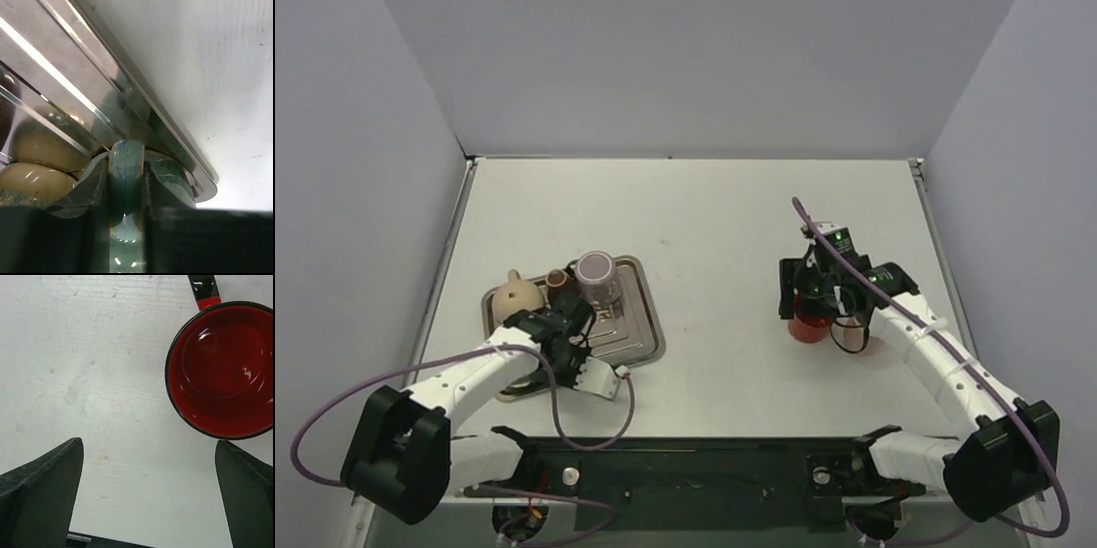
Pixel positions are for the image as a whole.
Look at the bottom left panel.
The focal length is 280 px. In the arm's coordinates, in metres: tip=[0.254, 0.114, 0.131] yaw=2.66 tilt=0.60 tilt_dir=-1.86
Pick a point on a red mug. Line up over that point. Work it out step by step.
Red mug: pixel (236, 368)
Spot straight below the gripper: (168, 390)
Offset right in the picture ≈ 0.062 m
Offset up in the picture ≈ 0.024 m
Picture right, in the arm's axes = (cos(yaw), sin(yaw)) = (cos(2.66), sin(2.66)) = (-0.886, 0.463)
Picture up, in the arm's axes = (-sin(yaw), cos(yaw)) = (-0.463, -0.886)
Move = offset right * picture right + offset up * picture up = 0.062 * (-0.886, 0.463) + 0.024 * (-0.463, -0.886) = (-0.066, 0.007) m
Target = tip + move = (0.254, 0.114) + (-0.066, 0.007) = (0.188, 0.121) m
Length of the move = sqrt((-0.066)^2 + 0.007^2) = 0.066 m
Lined up already (within 0.02 m)? 0.066 >= 0.02, so no
